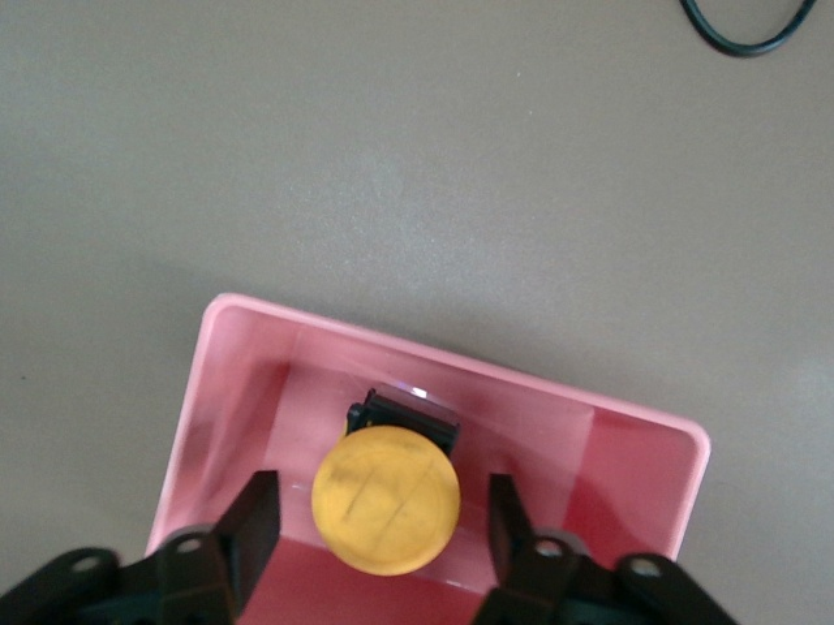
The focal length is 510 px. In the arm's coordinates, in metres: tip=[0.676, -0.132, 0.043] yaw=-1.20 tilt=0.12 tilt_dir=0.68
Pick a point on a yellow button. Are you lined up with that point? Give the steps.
Yellow button: at (386, 491)
Going straight down, the gripper lands at: (387, 497)
Error right in the picture ≈ 0.004 m
Error up in the picture ≈ 0.015 m
Picture right, in the arm's axes = (cos(yaw), sin(yaw)) = (cos(-1.20), sin(-1.20)) = (0.362, -0.932)
Picture up, in the arm's axes = (-sin(yaw), cos(yaw)) = (0.932, 0.362)
Move = error right × picture right + error up × picture up = 0.004 × (0.362, -0.932) + 0.015 × (0.932, 0.362) = (0.015, 0.002) m
Target = tip + move = (0.676, -0.132) + (0.015, 0.002) = (0.691, -0.130) m
Length of the move = √(0.015² + 0.002²) = 0.015 m
Lined up (within 0.02 m)? 0.015 < 0.02, so yes
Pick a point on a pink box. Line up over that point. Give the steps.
Pink box: at (606, 469)
Going straight down, the gripper lands at: (387, 497)
Error right in the picture ≈ 0.079 m
Error up in the picture ≈ 0.001 m
Picture right, in the arm's axes = (cos(yaw), sin(yaw)) = (cos(-1.20), sin(-1.20)) = (0.362, -0.932)
Picture up, in the arm's axes = (-sin(yaw), cos(yaw)) = (0.932, 0.362)
Move = error right × picture right + error up × picture up = 0.079 × (0.362, -0.932) + 0.001 × (0.932, 0.362) = (0.030, -0.073) m
Target = tip + move = (0.676, -0.132) + (0.030, -0.073) = (0.706, -0.205) m
Length of the move = √(0.030² + (-0.073)²) = 0.079 m
Lined up before moving (within 0.02 m)? 0.079 ≥ 0.02, so no
